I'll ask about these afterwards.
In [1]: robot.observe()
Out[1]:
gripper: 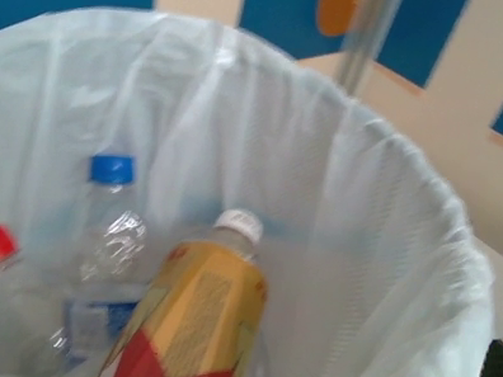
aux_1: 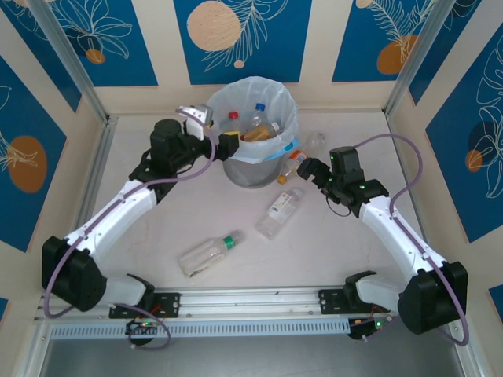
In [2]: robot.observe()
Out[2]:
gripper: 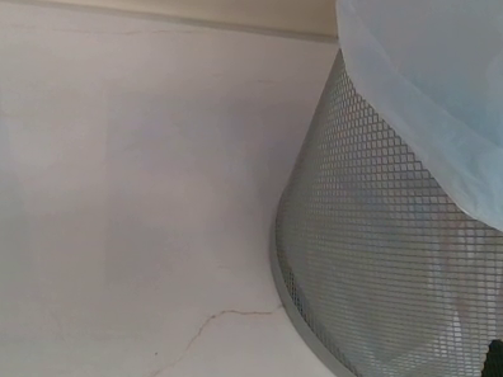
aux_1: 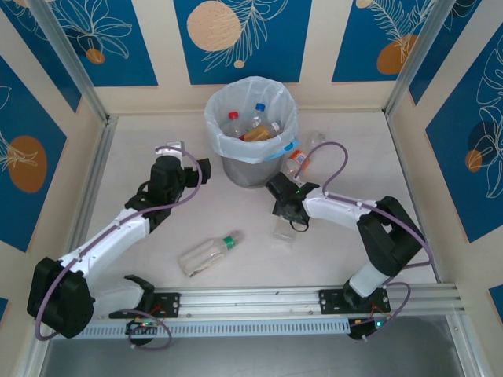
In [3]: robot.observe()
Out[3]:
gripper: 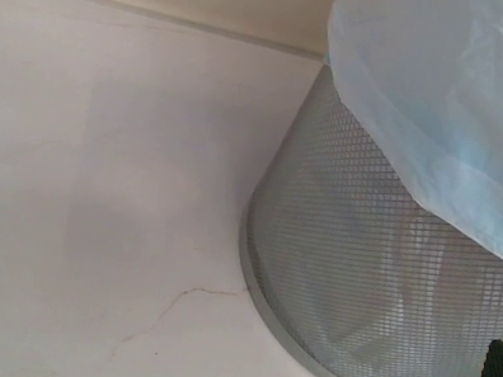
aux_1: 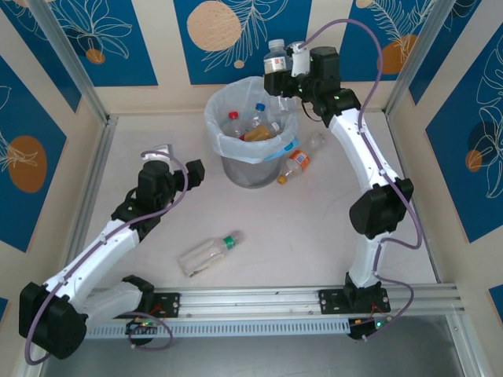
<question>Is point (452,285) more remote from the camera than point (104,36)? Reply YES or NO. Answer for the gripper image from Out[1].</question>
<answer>NO.</answer>
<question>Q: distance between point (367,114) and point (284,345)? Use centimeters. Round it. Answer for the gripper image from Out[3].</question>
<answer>Straight line: 20 cm.</answer>
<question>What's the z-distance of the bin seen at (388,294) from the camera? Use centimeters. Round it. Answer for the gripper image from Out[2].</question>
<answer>Around 24 cm.</answer>
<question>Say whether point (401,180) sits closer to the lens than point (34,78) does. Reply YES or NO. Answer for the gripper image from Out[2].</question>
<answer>YES.</answer>
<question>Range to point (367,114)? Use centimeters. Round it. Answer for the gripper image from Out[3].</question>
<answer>It's 19 cm away.</answer>
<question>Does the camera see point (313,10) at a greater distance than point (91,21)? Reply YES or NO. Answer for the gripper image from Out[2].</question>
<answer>YES.</answer>
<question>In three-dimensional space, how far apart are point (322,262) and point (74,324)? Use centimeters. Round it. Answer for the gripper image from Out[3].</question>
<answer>~15 cm</answer>
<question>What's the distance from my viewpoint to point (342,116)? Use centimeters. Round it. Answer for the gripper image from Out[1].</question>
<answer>The depth is 29 cm.</answer>
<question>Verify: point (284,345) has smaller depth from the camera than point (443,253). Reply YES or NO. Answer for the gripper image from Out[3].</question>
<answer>NO.</answer>
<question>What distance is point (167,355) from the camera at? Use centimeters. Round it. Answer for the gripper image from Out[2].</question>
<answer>Looks like 29 cm.</answer>
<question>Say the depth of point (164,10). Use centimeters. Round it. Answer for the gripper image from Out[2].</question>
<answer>Point (164,10) sits about 49 cm away.</answer>
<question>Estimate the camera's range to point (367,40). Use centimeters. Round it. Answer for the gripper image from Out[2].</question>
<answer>Point (367,40) sits about 16 cm away.</answer>
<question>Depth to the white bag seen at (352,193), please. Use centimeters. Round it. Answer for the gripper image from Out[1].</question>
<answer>29 cm or so.</answer>
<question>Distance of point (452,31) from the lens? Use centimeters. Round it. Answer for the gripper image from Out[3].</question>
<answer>16 cm or so.</answer>
